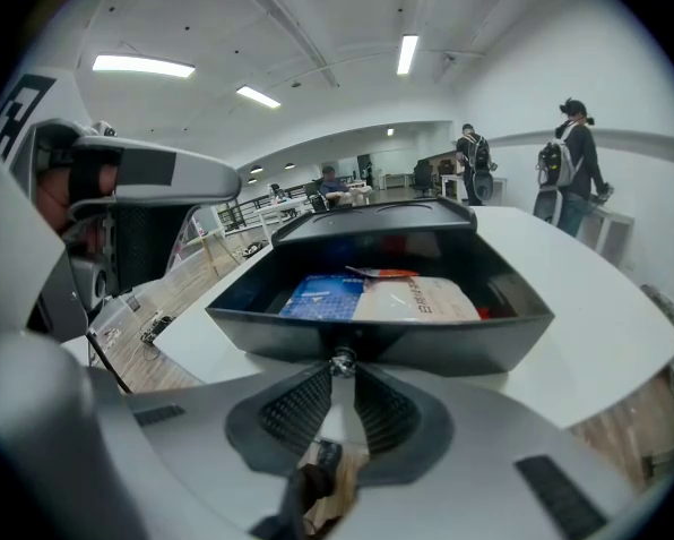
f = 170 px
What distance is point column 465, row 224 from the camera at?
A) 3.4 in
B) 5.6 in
B) 5.6 in
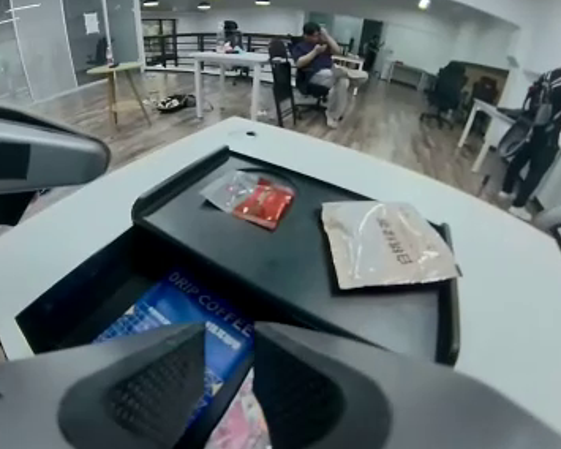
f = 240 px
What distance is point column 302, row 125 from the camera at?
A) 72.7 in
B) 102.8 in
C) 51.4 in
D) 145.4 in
B) 102.8 in
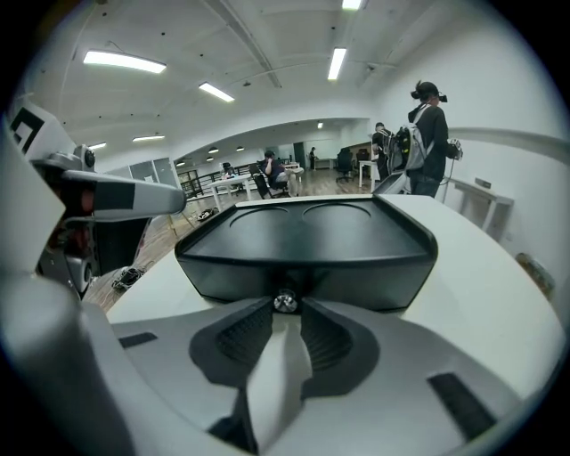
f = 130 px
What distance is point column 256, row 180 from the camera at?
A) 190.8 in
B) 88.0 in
B) 88.0 in
